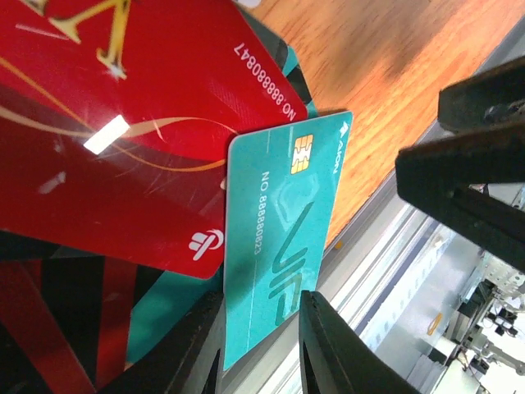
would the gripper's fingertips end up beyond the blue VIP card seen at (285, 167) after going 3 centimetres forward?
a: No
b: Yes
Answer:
b
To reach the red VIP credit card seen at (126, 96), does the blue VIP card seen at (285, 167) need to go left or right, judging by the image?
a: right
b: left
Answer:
b
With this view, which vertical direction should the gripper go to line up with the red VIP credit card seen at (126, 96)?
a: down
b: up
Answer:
b
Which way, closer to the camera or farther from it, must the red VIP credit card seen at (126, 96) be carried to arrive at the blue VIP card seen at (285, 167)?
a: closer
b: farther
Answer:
b
